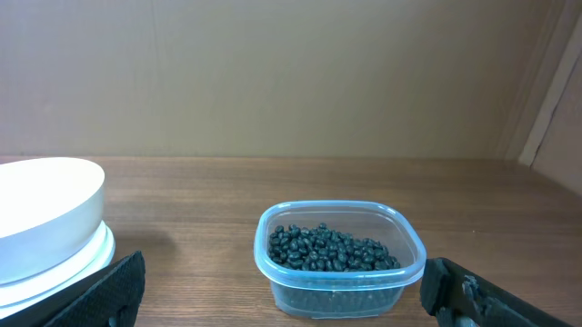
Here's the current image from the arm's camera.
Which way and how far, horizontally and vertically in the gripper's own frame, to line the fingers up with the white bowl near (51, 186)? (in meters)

Left: 0.296 m / down: 0.106 m.

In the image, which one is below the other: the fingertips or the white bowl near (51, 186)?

The fingertips.

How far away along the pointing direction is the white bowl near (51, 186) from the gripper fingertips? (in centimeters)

~24.4 cm.

